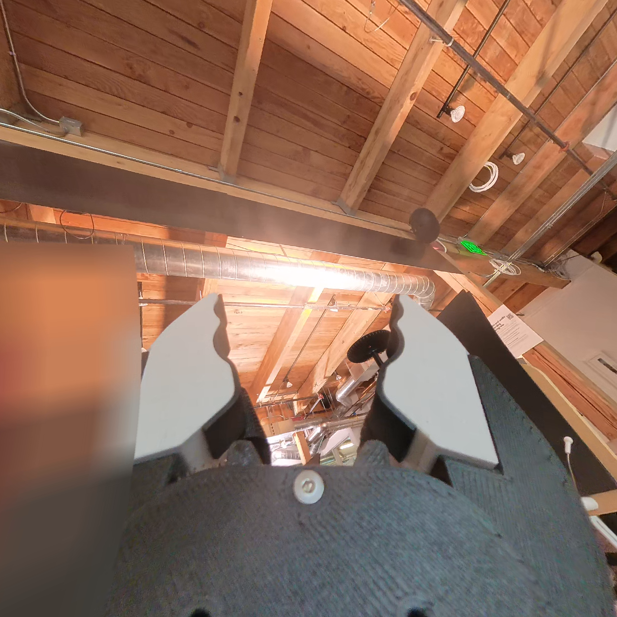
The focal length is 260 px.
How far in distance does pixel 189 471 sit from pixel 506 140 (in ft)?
13.99

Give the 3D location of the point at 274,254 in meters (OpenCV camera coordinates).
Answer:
(-0.296, -0.467, 2.257)

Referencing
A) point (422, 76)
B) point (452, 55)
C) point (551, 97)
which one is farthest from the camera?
point (551, 97)

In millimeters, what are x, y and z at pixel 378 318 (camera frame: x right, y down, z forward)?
(1317, 186, 4902)

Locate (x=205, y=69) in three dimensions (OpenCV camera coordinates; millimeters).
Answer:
(-696, -1621, 1754)

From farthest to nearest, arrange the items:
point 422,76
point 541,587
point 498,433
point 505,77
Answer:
1. point 505,77
2. point 422,76
3. point 498,433
4. point 541,587

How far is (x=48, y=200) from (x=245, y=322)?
2.67 m

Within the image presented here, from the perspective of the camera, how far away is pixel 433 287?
330.0 cm

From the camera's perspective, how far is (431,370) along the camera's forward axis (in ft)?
0.27

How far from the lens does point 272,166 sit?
2.35 m

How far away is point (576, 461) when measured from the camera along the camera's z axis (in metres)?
0.41

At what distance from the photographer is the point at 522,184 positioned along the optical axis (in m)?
3.45

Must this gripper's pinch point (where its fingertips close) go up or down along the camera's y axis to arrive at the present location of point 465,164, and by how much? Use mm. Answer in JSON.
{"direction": "up", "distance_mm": 1594}

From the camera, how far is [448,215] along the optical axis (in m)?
3.60

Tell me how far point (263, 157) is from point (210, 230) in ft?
3.61

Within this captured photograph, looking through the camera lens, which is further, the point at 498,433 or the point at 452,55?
the point at 452,55

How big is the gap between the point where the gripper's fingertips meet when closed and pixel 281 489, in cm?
10.5

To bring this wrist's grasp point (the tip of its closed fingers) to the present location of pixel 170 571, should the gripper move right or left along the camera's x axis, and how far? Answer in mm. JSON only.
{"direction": "left", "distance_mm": 21}

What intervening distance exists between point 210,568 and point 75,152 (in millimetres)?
2230

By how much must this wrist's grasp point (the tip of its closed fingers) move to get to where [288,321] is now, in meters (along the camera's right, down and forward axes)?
(-0.296, 0.192, 3.611)

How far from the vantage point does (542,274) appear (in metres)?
4.76

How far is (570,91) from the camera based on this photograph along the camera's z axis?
2857mm

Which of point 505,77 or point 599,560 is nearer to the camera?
point 599,560

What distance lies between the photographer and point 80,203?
1.20m

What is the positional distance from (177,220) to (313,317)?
290.8 centimetres

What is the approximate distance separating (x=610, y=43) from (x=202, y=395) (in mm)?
4834
